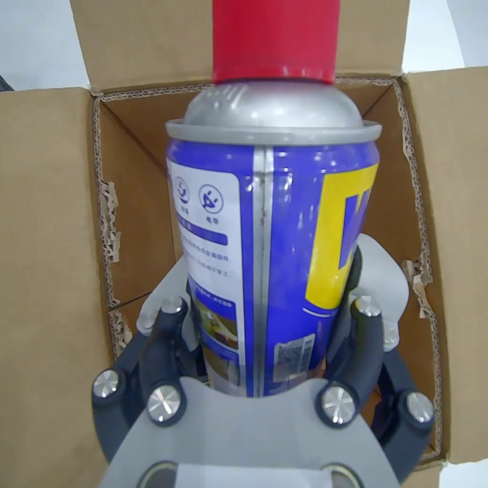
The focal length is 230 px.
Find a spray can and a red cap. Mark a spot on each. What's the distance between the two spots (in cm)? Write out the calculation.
Spray can: at (268, 202), depth ≈ 5.8 cm
Red cap: at (273, 39), depth ≈ 5.4 cm
Difference in the image plane ≈ 4.0 cm
Depth difference = 5.8 - 5.4 = 0.4 cm
Total distance = sqrt(difference in the image plane^2 + depth difference^2) = sqrt(4.0^2 + 0.4^2) = 4.0 cm
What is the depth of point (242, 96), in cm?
5.6
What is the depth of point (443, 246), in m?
0.153
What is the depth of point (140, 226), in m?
0.210
